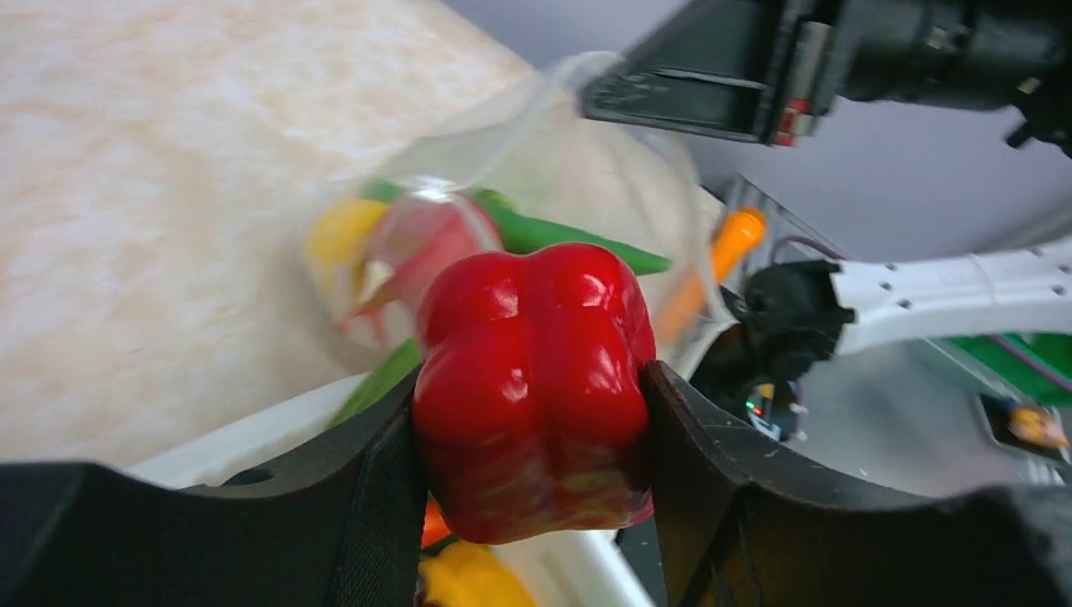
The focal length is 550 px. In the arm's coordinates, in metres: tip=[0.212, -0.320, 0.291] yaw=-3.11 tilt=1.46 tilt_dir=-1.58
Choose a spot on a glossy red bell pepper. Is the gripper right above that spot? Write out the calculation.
Glossy red bell pepper: pixel (534, 328)
Spot straight below the gripper: (544, 374)
Gap right in the picture ≈ -0.018 m
Gap up in the picture ≈ -0.010 m (as if seen from straight overhead; perspective puts the point's pixel above the landing spot)
Picture right, in the arm's axes = (cos(yaw), sin(yaw)) = (cos(-3.11), sin(-3.11)) = (-1.000, -0.032)
Picture up, in the arm's axes = (-sin(yaw), cos(yaw)) = (0.032, -1.000)
Move = gap right * picture right + gap up * picture up = -0.018 * (-1.000, -0.032) + (-0.010) * (0.032, -1.000) = (0.018, 0.011) m
Goal = tip + move = (0.212, -0.320) + (0.018, 0.011) = (0.230, -0.309) m
Distance to move = sqrt(0.018^2 + 0.011^2) = 0.021 m
Lined up (within 0.02 m)? 0.021 >= 0.02, so no
